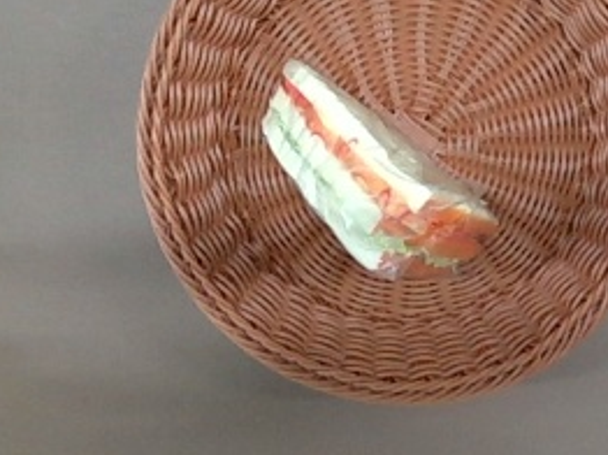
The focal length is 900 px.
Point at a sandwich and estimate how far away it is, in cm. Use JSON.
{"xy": [377, 172], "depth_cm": 43.9}
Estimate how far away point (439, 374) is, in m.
0.53
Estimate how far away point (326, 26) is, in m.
0.52
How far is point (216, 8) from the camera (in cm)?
48.9
